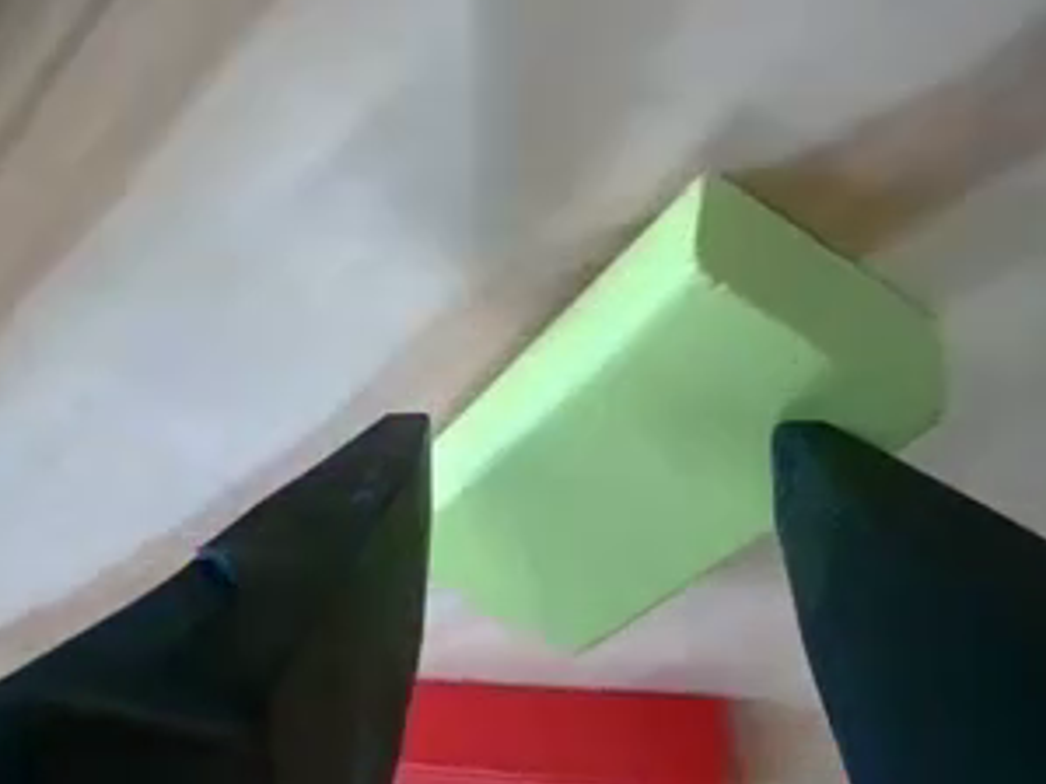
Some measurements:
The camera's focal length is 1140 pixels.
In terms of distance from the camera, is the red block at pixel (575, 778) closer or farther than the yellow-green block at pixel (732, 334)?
Farther
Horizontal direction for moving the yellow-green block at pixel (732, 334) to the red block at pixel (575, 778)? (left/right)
Left
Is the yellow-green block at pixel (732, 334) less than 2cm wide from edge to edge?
Nope
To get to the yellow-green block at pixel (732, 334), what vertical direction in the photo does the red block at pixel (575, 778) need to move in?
Up
